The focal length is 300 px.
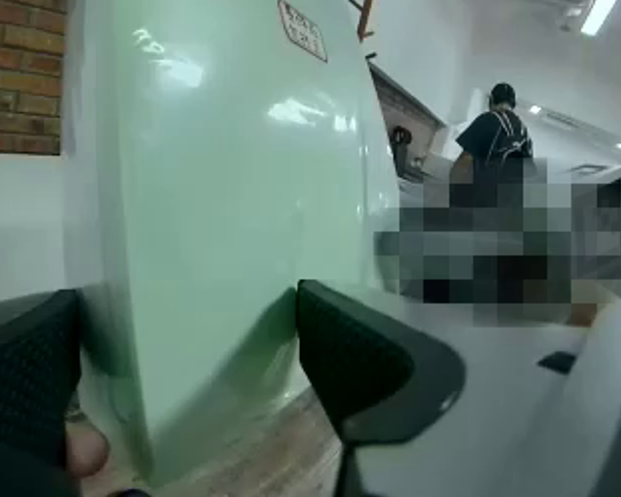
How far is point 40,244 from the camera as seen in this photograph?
39.1 centimetres

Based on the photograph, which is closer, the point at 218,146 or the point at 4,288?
the point at 218,146

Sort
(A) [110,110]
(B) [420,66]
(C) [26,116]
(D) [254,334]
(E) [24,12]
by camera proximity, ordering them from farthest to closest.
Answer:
(B) [420,66] > (C) [26,116] > (E) [24,12] > (D) [254,334] > (A) [110,110]

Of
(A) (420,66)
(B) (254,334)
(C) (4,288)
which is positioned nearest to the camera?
(B) (254,334)

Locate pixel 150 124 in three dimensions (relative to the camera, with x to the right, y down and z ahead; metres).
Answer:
(-0.041, -0.032, 0.067)

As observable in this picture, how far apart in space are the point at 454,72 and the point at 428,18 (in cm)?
166.8

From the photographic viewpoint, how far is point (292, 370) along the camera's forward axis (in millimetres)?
120

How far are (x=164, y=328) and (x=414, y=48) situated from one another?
2.562 m

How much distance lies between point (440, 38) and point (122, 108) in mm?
3317

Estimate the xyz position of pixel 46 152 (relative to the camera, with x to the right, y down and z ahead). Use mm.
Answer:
(-707, -226, 587)

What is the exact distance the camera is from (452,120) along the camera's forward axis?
431.5 centimetres

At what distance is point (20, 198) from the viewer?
427 millimetres

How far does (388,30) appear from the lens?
5.143 feet

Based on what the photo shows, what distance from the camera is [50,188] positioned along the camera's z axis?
1.660 feet

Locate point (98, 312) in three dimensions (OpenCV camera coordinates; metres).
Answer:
(-0.052, 0.020, 0.068)

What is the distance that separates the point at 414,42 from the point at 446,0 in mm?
1012

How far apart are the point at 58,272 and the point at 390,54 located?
6.680 feet

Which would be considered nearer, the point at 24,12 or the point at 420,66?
the point at 24,12

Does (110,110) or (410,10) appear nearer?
(110,110)

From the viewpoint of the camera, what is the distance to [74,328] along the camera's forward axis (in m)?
0.071

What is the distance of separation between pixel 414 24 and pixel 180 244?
2.474 m

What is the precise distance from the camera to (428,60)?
95.26 inches

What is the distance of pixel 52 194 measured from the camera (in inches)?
19.67
